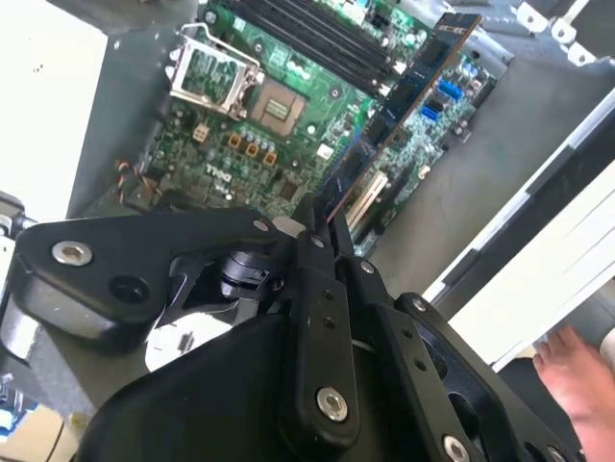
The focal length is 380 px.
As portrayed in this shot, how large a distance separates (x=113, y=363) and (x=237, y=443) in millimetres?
27

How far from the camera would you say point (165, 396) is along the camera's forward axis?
0.060 m

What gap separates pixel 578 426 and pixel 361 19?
654 mm

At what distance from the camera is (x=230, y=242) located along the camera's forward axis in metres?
0.101

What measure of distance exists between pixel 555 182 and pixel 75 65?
0.872 feet

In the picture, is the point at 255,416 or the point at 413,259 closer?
the point at 255,416

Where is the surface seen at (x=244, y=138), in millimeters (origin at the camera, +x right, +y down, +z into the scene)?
(-58, -87, 357)

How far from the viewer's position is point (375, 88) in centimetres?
32.5

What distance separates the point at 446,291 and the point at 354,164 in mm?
145

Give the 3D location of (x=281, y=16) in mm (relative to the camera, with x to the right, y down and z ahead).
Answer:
(-21, -170, 301)

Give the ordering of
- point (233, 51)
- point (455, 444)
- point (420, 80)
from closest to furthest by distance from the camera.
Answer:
point (455, 444), point (420, 80), point (233, 51)

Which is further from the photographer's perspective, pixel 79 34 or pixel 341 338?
pixel 79 34

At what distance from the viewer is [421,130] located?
0.352 metres

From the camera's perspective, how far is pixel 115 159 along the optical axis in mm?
292

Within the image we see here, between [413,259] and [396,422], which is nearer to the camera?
[396,422]

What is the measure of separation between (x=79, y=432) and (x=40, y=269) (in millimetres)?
28

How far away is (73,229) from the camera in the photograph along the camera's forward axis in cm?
7.6

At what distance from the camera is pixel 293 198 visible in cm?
39.1

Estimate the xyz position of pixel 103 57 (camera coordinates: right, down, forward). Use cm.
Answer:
(-10.4, -8.8, 19.2)

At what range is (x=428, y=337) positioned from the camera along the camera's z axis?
0.339 feet

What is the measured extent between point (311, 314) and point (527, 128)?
267 mm

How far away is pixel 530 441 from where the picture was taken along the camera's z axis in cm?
7.8

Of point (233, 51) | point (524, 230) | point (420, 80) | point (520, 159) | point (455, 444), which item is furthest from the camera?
point (233, 51)
